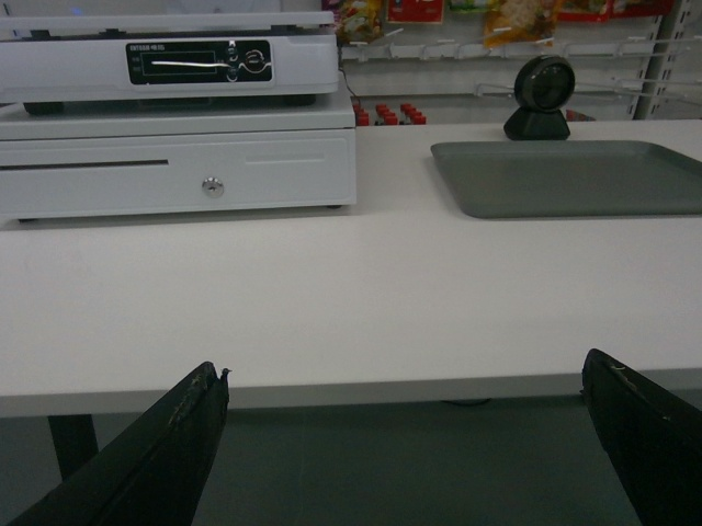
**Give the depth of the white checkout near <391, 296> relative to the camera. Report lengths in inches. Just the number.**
14.5

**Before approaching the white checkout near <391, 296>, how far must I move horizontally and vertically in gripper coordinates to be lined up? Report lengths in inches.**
0.7 to the right, 5.3 down

